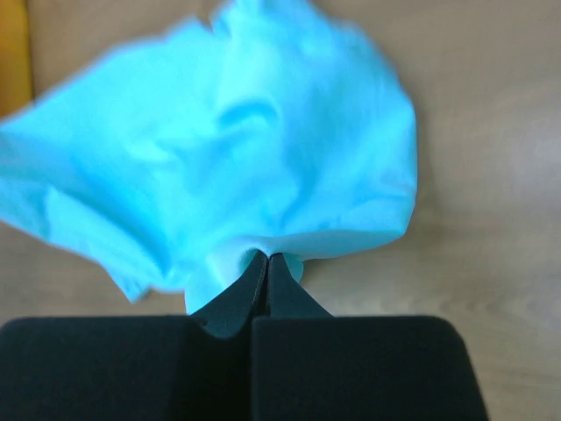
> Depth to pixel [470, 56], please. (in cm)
21.4 centimetres, roughly.
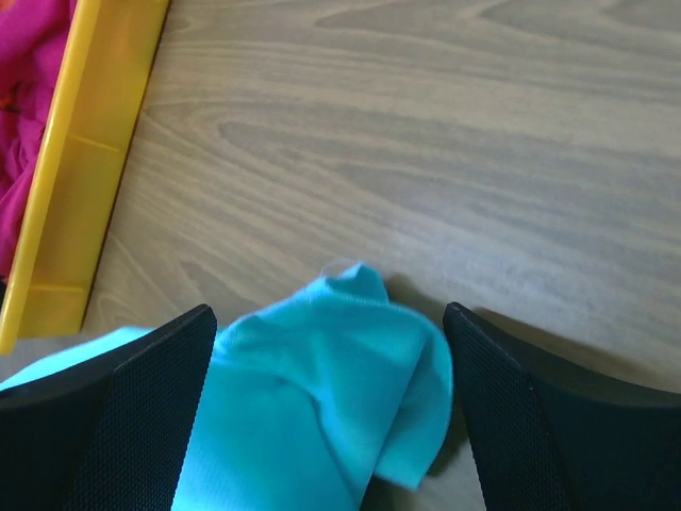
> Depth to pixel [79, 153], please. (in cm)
32.3 centimetres, roughly.
